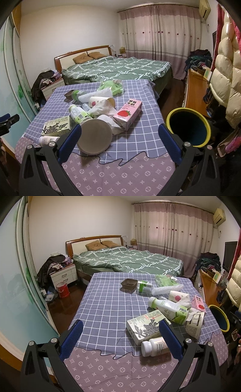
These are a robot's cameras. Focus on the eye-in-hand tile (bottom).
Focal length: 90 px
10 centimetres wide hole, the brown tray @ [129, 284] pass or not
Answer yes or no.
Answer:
yes
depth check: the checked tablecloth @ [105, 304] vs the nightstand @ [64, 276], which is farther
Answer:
nightstand
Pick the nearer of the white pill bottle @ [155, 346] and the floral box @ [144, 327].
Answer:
white pill bottle
